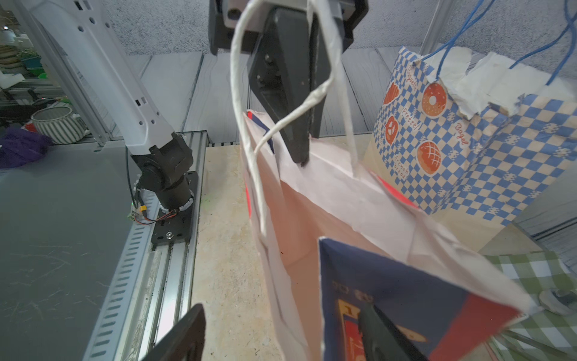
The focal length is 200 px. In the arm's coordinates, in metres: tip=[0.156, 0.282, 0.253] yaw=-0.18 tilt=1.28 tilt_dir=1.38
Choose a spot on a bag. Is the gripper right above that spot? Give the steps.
Bag: pixel (511, 161)
Going straight down, the gripper lands: below the image
Offset right in the image ≈ 0.298 m
Offset up in the image ≈ 0.187 m
Image right, in the arm's axes = (cos(yaw), sin(yaw)) = (cos(-0.18), sin(-0.18)) = (0.984, -0.179)
Image up, in the arm's axes = (-sin(yaw), cos(yaw)) = (0.179, 0.984)
Move = offset right × image right + offset up × image up = 0.298 × (0.984, -0.179) + 0.187 × (0.179, 0.984) = (0.327, 0.131) m
Goal = tip + move = (0.156, 0.282) + (0.327, 0.131) = (0.483, 0.413) m
Length of the move = √(0.327² + 0.131²) = 0.352 m
Lined up (within 0.02 m)? 0.352 ≥ 0.02, so no
